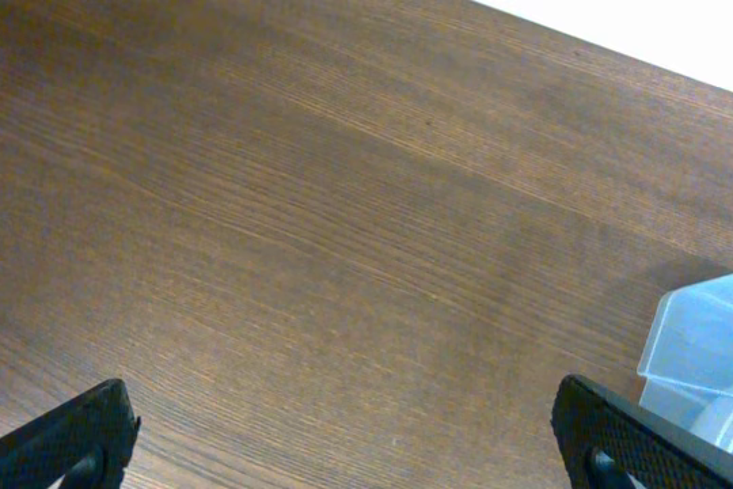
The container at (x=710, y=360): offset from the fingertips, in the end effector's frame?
10.0 inches right; 5.3 inches down; 6.6 inches forward.
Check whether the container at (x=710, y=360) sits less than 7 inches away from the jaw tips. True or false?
False.
